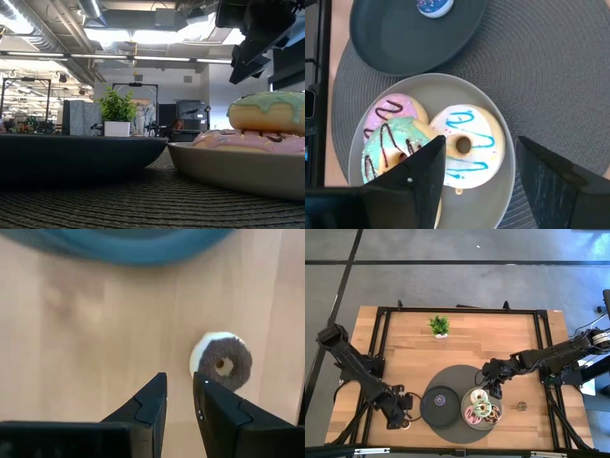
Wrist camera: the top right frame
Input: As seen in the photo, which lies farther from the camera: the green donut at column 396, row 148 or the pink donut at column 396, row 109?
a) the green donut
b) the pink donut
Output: b
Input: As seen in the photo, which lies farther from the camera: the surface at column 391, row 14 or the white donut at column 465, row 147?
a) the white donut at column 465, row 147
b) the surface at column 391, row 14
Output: b
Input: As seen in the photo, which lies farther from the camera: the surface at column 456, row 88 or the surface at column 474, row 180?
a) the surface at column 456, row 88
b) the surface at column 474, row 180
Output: a
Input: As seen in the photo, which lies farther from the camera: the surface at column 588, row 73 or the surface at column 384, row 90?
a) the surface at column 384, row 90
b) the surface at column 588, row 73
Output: a
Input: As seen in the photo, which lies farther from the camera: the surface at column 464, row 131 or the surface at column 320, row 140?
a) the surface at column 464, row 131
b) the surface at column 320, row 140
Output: b
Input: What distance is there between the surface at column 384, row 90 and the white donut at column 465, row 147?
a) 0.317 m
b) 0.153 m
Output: b
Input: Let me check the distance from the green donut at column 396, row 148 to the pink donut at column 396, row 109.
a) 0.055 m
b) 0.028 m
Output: a
